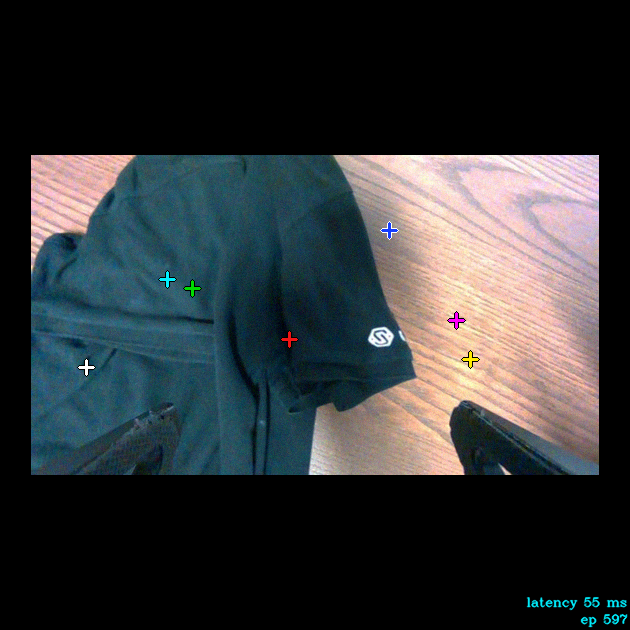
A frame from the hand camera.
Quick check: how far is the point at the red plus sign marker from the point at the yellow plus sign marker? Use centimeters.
16.4 cm

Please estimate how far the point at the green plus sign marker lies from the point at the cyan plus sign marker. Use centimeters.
2.1 cm

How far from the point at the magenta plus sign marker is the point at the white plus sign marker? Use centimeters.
30.2 cm

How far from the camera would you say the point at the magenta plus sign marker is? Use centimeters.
26.1 cm

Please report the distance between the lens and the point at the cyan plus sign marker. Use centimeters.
22.6 cm

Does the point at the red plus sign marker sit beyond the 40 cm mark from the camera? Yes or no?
No

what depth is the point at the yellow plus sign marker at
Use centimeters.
25.5 cm

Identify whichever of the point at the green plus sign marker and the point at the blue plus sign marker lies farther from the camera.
The point at the blue plus sign marker

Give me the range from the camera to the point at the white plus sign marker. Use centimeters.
20.9 cm

